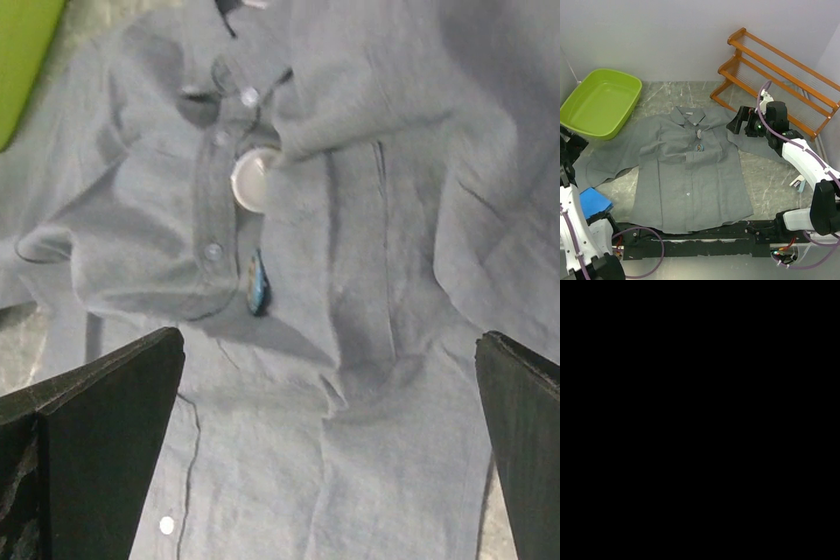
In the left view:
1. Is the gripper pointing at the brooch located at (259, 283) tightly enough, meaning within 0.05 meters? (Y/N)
N
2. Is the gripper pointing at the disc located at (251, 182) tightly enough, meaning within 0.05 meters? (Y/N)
N
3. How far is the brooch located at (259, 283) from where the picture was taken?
0.312 meters
